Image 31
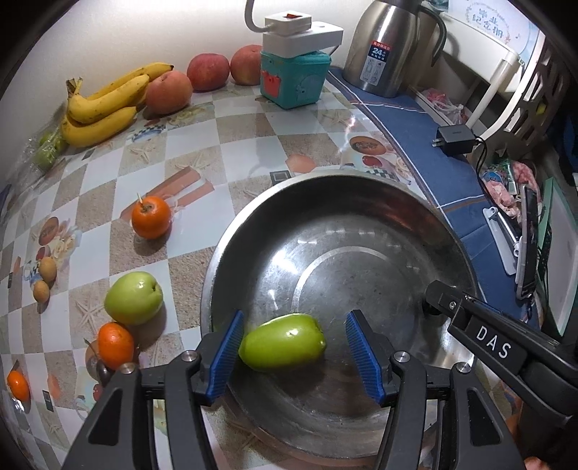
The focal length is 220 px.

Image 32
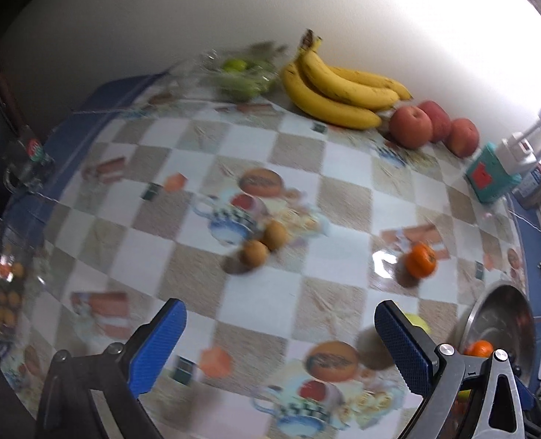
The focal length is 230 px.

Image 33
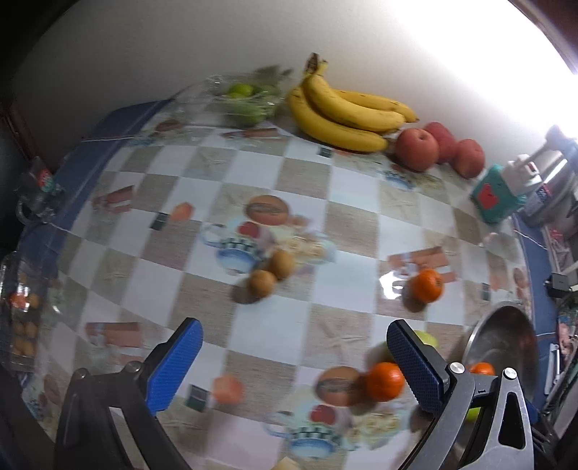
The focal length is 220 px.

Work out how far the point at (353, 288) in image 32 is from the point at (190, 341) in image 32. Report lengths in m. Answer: 0.164
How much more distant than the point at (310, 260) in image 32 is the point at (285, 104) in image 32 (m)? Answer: 0.129
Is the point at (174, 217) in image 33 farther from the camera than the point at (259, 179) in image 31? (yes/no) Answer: yes
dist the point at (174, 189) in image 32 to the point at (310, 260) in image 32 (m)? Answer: 0.177
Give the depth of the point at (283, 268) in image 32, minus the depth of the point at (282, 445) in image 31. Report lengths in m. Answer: 0.115
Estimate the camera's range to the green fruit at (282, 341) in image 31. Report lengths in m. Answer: 0.109
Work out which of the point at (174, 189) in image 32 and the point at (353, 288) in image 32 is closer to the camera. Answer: point at (353, 288) in image 32
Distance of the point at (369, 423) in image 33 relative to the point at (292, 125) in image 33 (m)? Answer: 0.426
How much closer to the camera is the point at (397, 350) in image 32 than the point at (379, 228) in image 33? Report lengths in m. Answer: 0.177
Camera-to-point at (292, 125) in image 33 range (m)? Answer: 0.332
